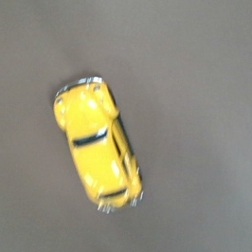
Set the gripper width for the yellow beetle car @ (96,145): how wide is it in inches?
1.9
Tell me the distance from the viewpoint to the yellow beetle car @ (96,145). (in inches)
10.9
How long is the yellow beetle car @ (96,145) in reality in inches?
4.3
